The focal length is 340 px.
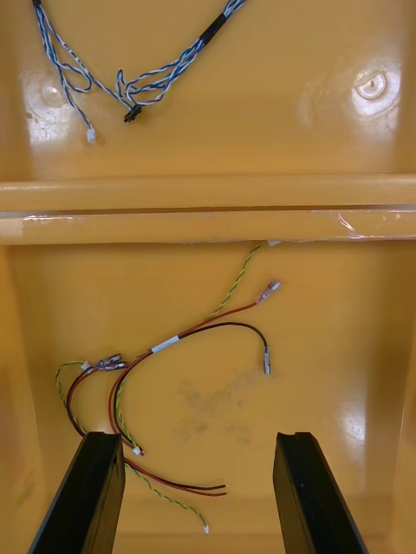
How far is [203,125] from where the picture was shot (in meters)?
0.226

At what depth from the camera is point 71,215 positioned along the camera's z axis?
179mm

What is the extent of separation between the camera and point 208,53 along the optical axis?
216mm

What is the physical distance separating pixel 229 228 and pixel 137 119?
0.109 metres

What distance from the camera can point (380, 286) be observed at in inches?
9.79

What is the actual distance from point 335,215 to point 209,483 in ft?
0.805

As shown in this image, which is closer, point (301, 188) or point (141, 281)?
point (301, 188)

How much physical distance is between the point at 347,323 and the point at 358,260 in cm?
4.7

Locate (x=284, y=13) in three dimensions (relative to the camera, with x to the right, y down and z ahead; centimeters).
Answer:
(5.2, -16.4, 21.0)

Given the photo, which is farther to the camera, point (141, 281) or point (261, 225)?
point (141, 281)

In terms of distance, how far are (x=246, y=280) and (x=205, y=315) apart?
4.0cm

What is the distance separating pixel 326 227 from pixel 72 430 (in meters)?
0.251

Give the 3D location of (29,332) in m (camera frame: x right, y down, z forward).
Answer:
(-0.131, 0.043, 0.261)

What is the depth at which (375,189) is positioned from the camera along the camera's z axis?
0.564 ft

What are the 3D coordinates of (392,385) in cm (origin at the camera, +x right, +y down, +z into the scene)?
(15.0, 8.5, 26.5)

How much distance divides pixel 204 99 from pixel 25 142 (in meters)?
0.124

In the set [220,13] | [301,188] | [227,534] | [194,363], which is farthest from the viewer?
[227,534]

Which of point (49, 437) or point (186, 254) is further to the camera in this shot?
point (49, 437)

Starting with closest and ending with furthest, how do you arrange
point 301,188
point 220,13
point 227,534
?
point 301,188, point 220,13, point 227,534

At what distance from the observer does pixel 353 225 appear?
17.6 centimetres

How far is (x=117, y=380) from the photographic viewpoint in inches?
10.55

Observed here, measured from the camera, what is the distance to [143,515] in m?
0.298

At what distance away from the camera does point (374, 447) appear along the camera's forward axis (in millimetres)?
278
